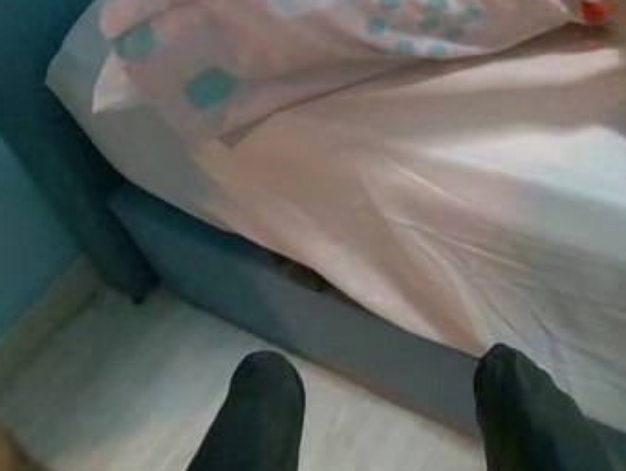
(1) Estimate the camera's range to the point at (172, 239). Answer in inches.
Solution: 32.8 inches.
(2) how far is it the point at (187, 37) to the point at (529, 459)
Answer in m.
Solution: 0.494 metres.
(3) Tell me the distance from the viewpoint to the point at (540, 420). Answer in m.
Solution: 0.083 metres.
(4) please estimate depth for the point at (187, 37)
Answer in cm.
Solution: 53.2 centimetres.
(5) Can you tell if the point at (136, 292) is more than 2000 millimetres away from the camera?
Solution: No.
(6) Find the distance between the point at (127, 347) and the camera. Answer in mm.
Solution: 975 millimetres.
